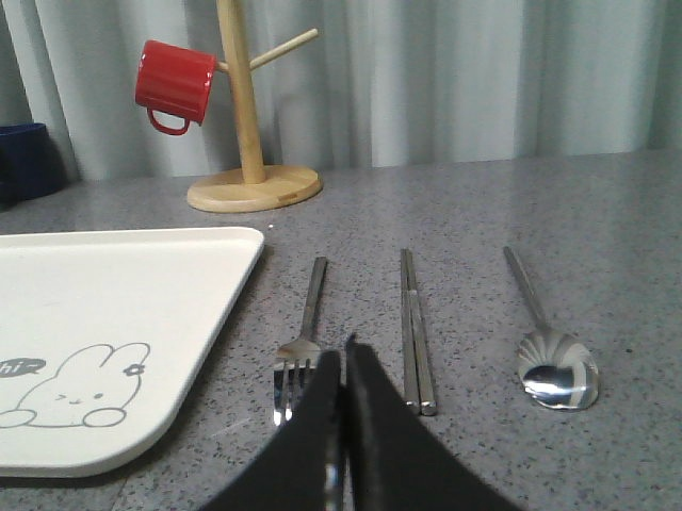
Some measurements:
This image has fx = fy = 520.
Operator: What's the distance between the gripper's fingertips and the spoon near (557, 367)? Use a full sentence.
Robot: The spoon near (557, 367) is located 175 mm from the end effector's fingertips.
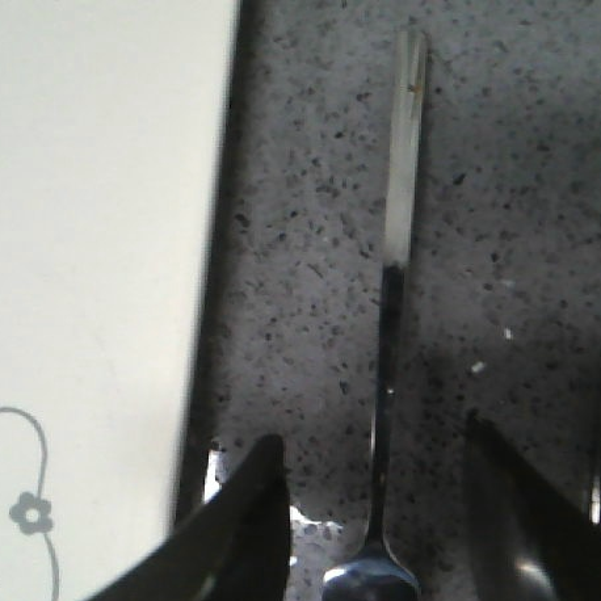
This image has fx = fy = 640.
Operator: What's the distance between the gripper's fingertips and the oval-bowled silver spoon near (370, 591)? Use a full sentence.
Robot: The oval-bowled silver spoon near (370, 591) is located 68 mm from the end effector's fingertips.
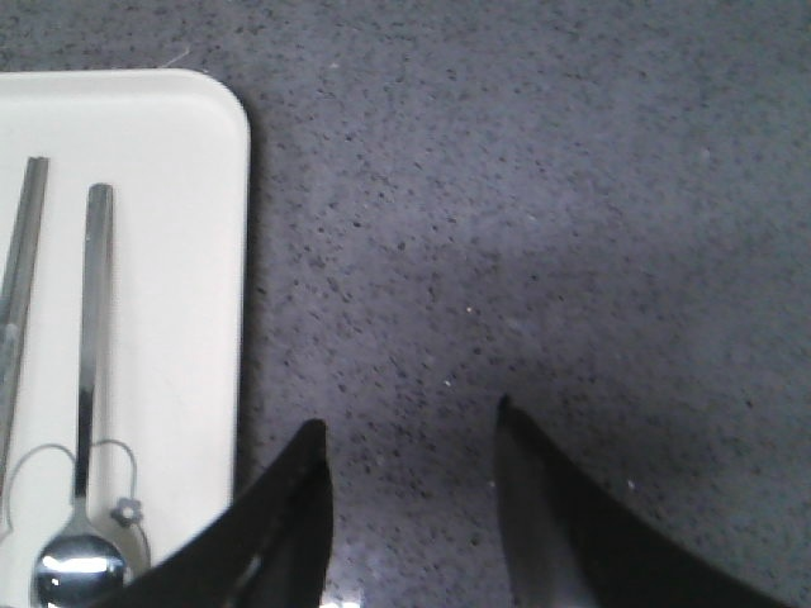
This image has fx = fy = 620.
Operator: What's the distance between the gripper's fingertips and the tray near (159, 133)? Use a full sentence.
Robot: The tray near (159, 133) is located 219 mm from the end effector's fingertips.
